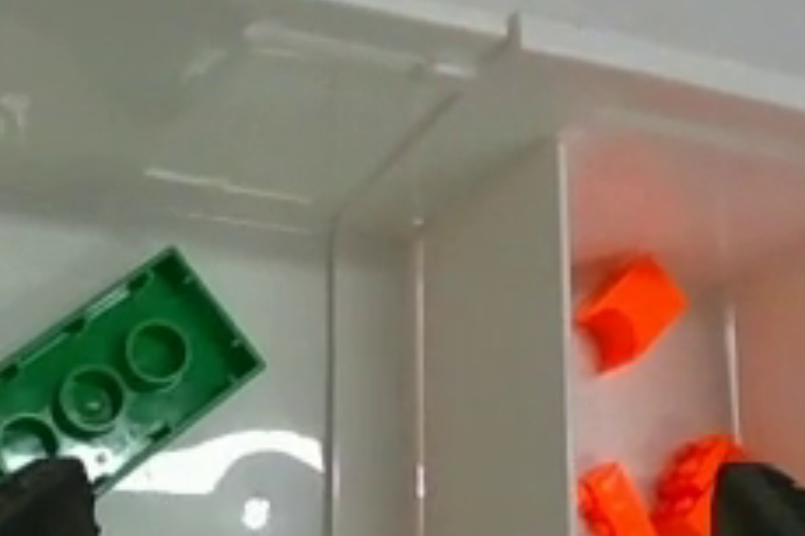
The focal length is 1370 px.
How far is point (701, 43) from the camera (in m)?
0.37
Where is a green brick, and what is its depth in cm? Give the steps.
Position in the image: (141, 359)
Edges: (42, 336), (134, 468)
Size in the image = √((134 - 42)² + (468 - 336)²) = 161 px
Actual size ≈ 3.1 cm
Distance from the camera = focal length × actual size / size in the image = 1370 × 3.1 / 161 = 26.4 cm
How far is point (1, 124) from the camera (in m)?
0.25
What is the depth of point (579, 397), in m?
0.32
